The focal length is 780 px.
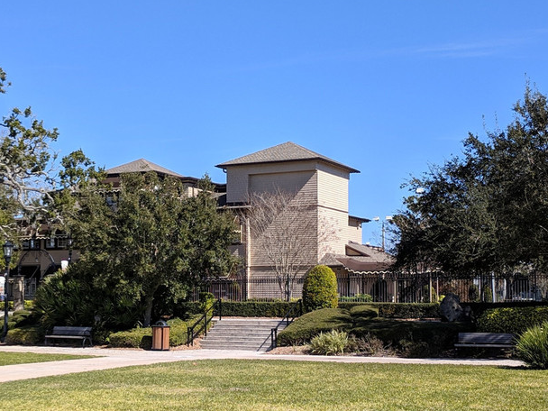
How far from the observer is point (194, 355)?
24010 millimetres

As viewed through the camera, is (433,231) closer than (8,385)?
No

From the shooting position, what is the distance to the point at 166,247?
93.6 feet

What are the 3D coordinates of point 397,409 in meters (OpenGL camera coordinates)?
(1.72, -2.86, -11.00)

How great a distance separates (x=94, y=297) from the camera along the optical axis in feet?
96.7

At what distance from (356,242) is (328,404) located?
52672 millimetres

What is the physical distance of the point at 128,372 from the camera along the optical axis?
16972 millimetres

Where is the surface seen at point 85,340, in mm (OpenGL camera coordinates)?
(-6946, -4965, -28002)

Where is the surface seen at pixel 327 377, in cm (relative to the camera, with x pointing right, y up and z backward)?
(108, -350, -1589)

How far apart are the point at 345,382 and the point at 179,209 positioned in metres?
16.2

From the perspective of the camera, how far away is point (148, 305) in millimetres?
29309

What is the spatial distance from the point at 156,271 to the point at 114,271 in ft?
5.12

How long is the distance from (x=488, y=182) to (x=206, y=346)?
14.0m

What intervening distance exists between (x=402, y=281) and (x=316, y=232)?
15.2 meters

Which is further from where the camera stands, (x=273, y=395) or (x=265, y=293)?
(x=265, y=293)

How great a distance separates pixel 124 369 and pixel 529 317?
39.7ft

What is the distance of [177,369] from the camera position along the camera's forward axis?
18079 millimetres

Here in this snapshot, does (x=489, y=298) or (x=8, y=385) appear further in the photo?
(x=489, y=298)

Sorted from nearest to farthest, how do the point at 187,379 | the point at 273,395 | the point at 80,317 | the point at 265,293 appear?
the point at 273,395 → the point at 187,379 → the point at 80,317 → the point at 265,293

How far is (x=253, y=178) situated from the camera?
2155 inches

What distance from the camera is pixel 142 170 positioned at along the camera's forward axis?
5089 cm

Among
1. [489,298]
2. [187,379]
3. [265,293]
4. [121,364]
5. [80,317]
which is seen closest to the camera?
[187,379]

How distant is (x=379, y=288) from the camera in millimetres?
38526
